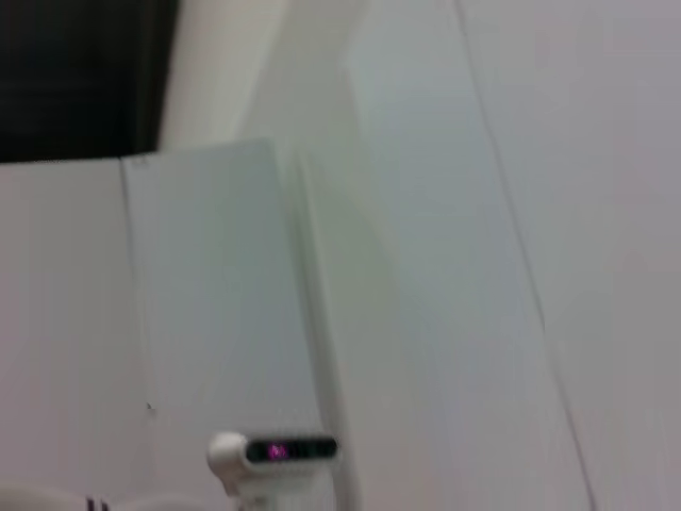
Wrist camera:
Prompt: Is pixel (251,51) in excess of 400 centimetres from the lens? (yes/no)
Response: no

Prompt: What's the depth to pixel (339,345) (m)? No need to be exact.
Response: about 1.32 metres

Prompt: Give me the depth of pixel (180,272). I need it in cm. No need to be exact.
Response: about 146 centimetres

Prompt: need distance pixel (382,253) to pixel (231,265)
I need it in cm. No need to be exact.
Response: about 51 centimetres

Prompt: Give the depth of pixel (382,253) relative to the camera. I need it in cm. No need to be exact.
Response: about 108 centimetres

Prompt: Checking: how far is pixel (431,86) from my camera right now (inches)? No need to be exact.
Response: about 34 inches

